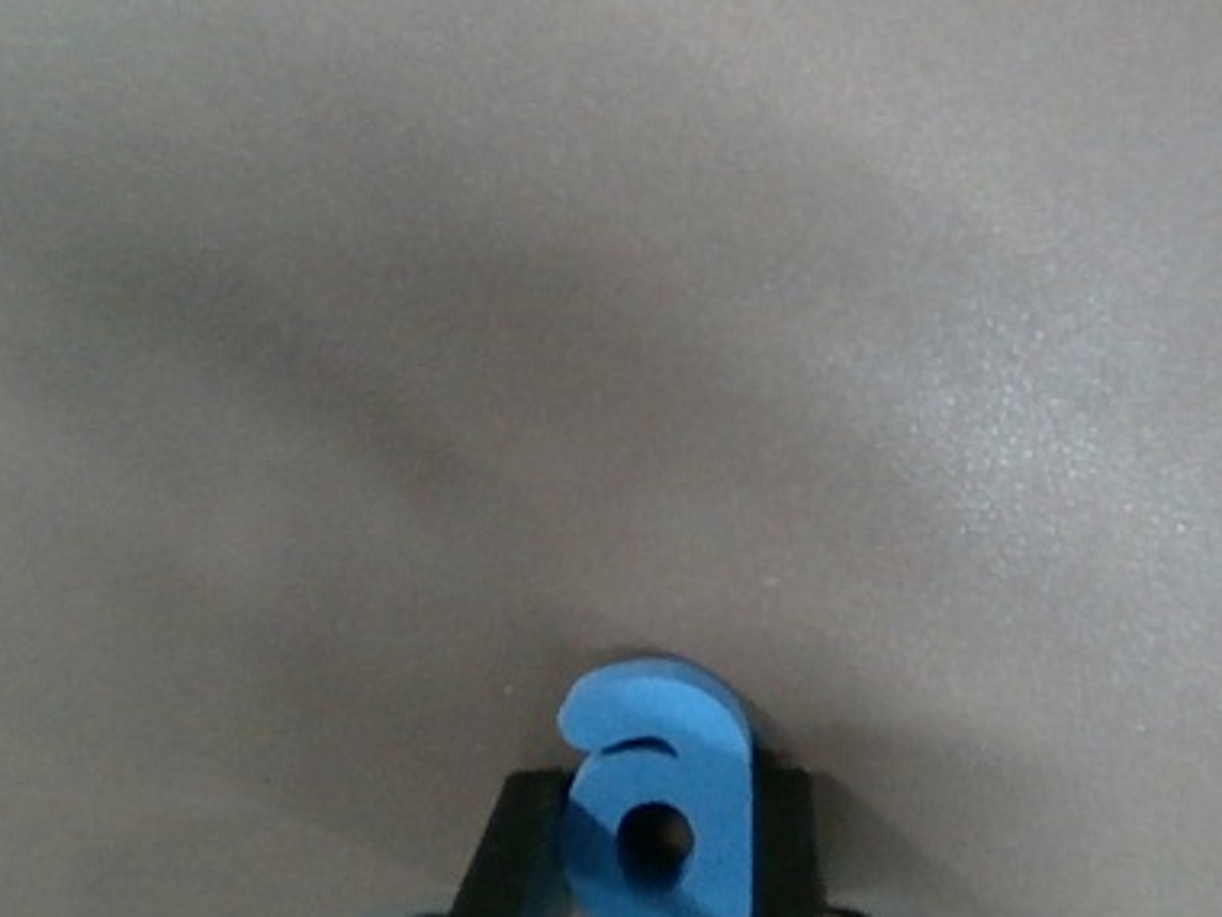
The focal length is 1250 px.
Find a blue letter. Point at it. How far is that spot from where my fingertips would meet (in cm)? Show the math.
Where the fingertips would meet: at (657, 838), depth ≈ 16.4 cm
Blue letter: at (657, 735), depth ≈ 14.8 cm
Forward = object depth − fingertip depth = 14.8 − 16.4 = -1.6 cm
Right of the fingertips ≈ 0.1 cm
Down from the fingertips ≈ -1.8 cm
Straight-line distance = √(forward² + right² + down²) = √((-1.6)² + 0.1² + (-1.8)²) = 2.4 cm
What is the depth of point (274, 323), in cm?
15.1
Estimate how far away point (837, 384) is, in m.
0.154
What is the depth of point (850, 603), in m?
0.156
